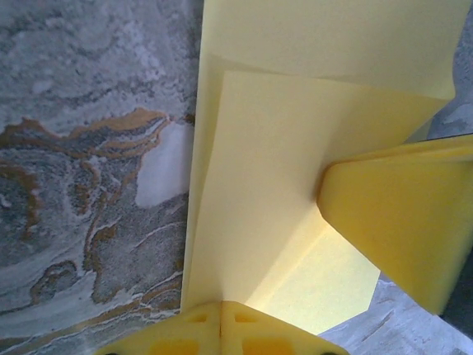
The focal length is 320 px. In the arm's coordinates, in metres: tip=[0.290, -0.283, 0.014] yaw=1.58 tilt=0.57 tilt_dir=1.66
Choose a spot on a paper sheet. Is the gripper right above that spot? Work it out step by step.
Paper sheet: pixel (272, 123)
Going straight down, the gripper lands at: (216, 318)
Gap right in the image ≈ 0.015 m
Gap up in the image ≈ 0.055 m
Image right, in the arm's axes = (cos(yaw), sin(yaw)) = (cos(1.58), sin(1.58)) = (-0.009, 1.000)
Image up, in the arm's axes = (-sin(yaw), cos(yaw)) = (-1.000, -0.009)
Move = gap right × image right + gap up × image up = 0.015 × (-0.009, 1.000) + 0.055 × (-1.000, -0.009) = (-0.055, 0.015) m
New position = tip + move = (0.290, -0.283) + (-0.055, 0.015) = (0.235, -0.268) m
Distance to move = √((-0.055)² + 0.015²) = 0.057 m
Lined up (within 0.02 m)? 0.057 ≥ 0.02, so no
